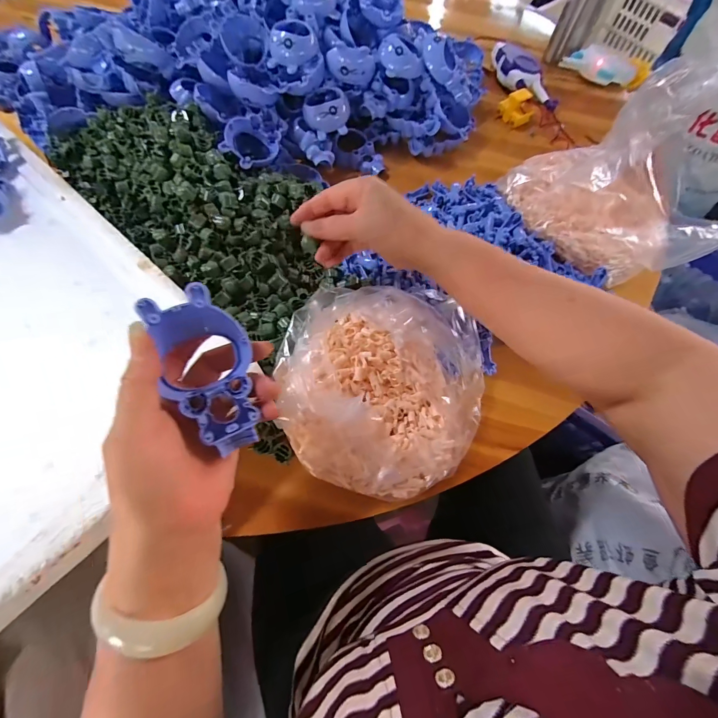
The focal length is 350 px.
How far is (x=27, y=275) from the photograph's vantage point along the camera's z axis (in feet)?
1.125

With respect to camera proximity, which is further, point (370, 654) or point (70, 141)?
point (70, 141)

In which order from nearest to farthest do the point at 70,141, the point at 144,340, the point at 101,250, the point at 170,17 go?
the point at 144,340, the point at 101,250, the point at 70,141, the point at 170,17

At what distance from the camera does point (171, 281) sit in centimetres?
32.6

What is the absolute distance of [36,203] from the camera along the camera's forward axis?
1.291 ft

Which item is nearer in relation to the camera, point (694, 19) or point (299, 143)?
point (299, 143)

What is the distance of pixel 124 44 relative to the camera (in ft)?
1.401

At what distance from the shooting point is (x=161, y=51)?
451mm

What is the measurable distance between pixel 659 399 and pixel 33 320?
1.710 ft

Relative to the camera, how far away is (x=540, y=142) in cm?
54.6

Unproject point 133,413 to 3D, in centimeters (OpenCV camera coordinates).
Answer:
(-11.6, 2.8, 18.0)

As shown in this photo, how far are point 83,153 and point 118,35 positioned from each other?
145 millimetres

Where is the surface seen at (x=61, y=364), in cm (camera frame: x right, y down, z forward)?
(-27.4, 0.5, 32.2)

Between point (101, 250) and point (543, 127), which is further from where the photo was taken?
point (543, 127)

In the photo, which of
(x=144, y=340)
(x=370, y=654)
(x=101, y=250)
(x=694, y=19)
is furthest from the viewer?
(x=694, y=19)

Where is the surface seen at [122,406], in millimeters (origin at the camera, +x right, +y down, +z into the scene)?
(-121, 24, 179)

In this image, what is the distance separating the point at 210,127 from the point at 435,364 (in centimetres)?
39.8

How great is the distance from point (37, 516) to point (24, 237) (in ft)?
0.952

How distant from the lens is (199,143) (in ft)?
1.313

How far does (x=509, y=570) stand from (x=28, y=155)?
0.656 m

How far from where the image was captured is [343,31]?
1.457 feet

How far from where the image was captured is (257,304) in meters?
0.369

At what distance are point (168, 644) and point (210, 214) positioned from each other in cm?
36.4
